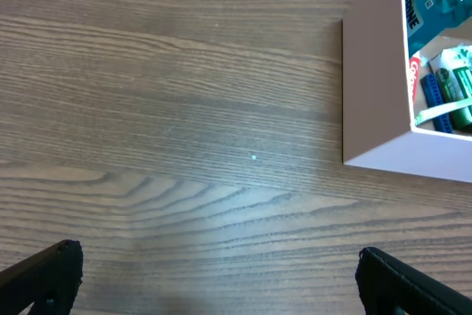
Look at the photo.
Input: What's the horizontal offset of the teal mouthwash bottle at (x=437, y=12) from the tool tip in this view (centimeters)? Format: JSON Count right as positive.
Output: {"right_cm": 17.0}
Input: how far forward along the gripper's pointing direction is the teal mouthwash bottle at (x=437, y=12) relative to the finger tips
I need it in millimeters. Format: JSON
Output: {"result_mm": 178}
